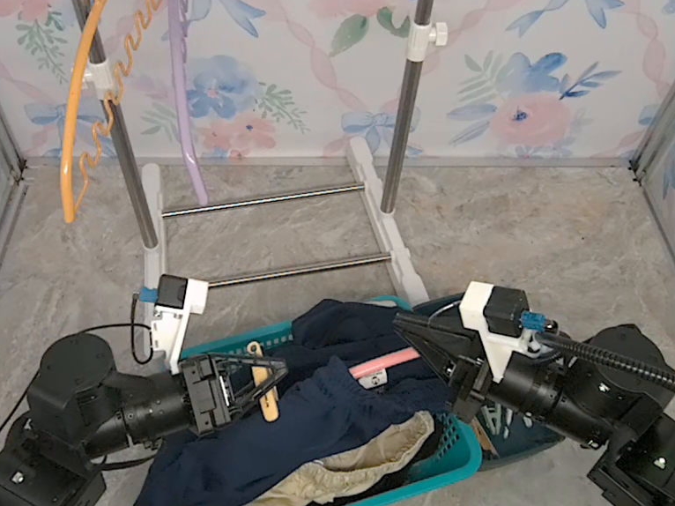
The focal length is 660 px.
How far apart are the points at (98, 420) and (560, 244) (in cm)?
85.6
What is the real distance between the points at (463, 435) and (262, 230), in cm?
49.5
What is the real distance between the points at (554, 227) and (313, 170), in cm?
43.8
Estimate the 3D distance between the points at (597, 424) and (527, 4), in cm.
70.7
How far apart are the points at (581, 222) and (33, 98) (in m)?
0.991
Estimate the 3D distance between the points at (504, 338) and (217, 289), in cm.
58.7
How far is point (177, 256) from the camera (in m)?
1.100
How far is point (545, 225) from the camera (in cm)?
114.9
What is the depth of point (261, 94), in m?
1.158
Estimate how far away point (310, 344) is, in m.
0.843
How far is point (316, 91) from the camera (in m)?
1.154
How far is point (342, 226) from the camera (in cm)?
114.5
